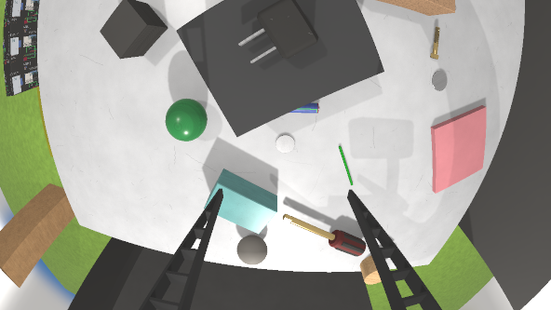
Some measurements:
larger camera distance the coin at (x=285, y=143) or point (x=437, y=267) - Point (x=437, y=267)
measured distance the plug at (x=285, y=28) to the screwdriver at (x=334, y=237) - 10.4 inches
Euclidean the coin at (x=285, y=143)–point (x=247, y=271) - 22.2 inches
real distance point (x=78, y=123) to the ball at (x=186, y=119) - 8.1 inches
